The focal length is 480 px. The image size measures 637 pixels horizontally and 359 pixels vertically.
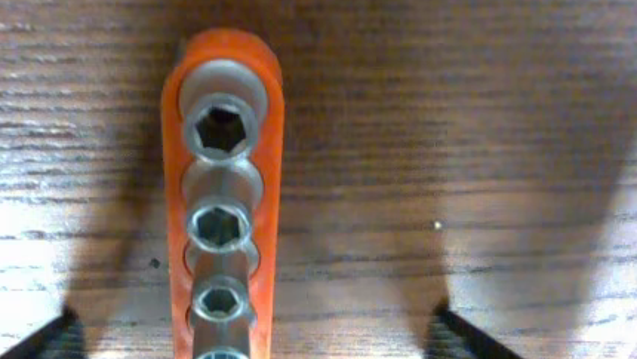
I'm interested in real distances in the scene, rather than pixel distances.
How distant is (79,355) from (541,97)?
93mm

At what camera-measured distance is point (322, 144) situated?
76mm

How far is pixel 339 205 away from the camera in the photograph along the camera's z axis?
8.2 cm

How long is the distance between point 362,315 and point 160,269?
3.9 cm

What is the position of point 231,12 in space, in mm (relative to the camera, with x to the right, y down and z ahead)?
(-12, -23, 65)

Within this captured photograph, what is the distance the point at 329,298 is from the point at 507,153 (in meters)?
0.040

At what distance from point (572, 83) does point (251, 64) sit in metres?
0.050

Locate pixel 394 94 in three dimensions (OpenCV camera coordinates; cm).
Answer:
(1.1, -1.3, 7.4)

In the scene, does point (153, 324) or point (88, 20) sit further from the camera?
point (153, 324)

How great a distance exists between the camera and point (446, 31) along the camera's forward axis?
70 mm

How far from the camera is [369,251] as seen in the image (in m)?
0.088

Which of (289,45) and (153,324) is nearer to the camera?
(289,45)

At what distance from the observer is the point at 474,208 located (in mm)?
85

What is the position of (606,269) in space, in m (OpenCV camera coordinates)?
(0.052, 0.016, 0.095)

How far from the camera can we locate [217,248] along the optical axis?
6.2cm

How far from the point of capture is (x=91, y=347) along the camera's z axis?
0.093 meters

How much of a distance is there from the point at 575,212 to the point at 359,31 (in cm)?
5.0

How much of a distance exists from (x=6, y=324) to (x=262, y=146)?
67 mm

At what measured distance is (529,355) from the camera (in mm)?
104

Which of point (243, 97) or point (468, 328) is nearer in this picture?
point (243, 97)

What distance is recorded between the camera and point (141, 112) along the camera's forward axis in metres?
0.071
